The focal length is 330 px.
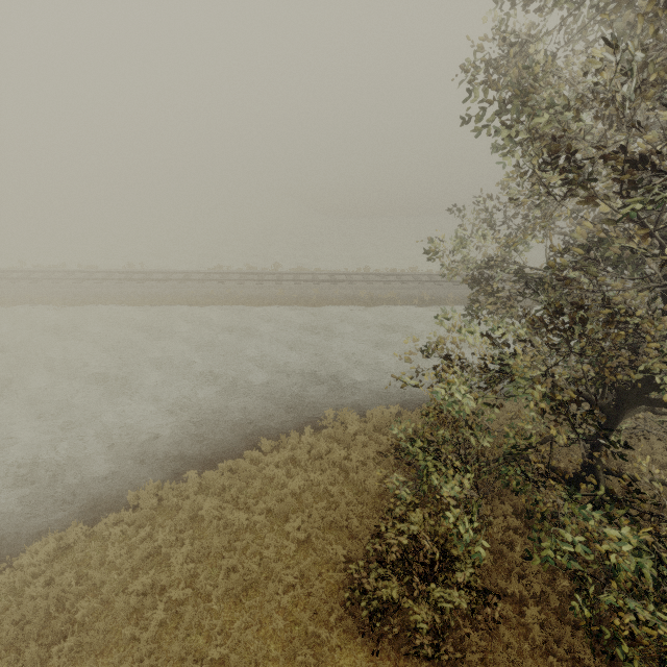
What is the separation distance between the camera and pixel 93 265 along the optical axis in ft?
89.2

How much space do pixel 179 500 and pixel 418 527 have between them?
24.2ft

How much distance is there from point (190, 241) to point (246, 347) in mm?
24844

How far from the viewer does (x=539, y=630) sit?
7.88 metres

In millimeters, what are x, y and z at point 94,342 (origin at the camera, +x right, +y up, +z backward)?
(-13593, -503, -18953)

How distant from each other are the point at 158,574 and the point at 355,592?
5.11 meters

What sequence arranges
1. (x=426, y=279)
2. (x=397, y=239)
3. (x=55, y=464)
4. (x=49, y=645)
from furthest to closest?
(x=397, y=239), (x=426, y=279), (x=55, y=464), (x=49, y=645)

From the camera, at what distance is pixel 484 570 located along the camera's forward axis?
8.98m

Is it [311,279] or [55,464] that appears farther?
[311,279]

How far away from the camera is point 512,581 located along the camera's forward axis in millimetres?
8836

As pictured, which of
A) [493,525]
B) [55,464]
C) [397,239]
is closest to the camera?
[493,525]

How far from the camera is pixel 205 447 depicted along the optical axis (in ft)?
41.4

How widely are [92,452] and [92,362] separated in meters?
6.84

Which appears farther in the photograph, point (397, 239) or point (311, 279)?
point (397, 239)

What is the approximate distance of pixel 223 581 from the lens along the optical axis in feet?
27.3

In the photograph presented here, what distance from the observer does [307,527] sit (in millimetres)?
9906

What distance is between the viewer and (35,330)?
1980 centimetres

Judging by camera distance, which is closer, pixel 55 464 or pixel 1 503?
pixel 1 503

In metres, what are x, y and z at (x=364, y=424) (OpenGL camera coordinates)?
(1.24, -3.69, -13.48)

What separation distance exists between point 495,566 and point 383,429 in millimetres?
5485

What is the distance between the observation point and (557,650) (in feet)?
25.1
